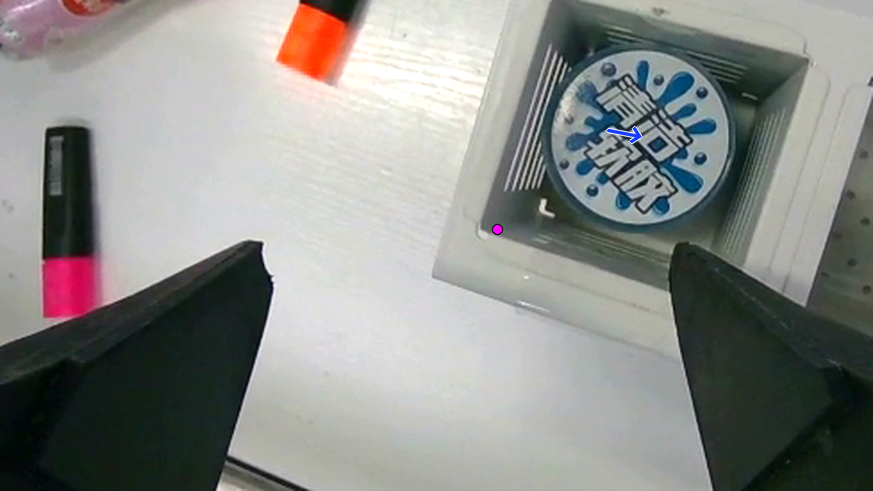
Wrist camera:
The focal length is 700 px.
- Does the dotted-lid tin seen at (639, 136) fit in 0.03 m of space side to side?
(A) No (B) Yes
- A
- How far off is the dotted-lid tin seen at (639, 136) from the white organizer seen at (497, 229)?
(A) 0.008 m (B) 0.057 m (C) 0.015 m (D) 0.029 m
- B
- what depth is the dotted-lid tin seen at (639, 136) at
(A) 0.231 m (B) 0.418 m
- A
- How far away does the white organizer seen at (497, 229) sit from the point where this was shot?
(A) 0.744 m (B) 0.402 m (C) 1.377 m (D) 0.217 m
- D
